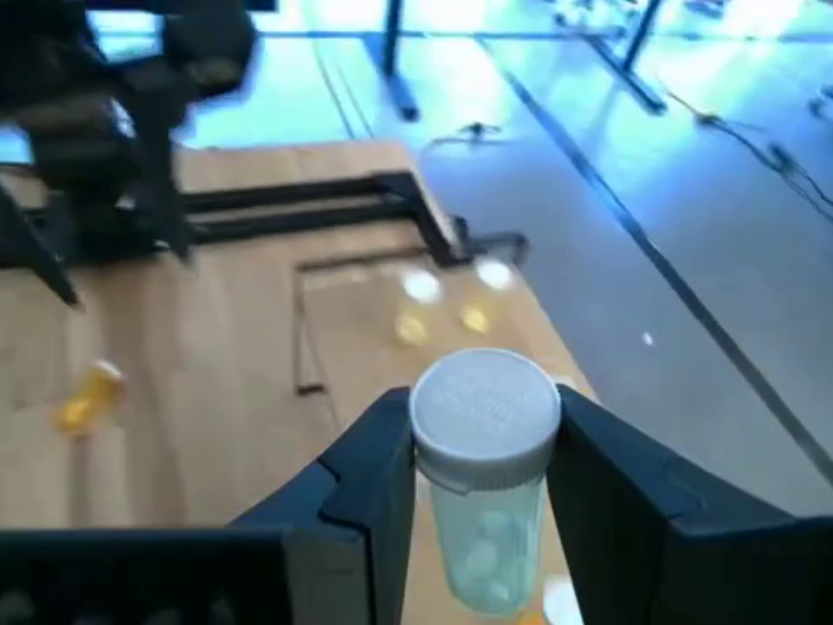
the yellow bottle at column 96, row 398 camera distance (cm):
51.1
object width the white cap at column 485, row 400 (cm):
2.4
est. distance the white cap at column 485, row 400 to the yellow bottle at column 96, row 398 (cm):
52.4
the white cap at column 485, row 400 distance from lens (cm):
9.5
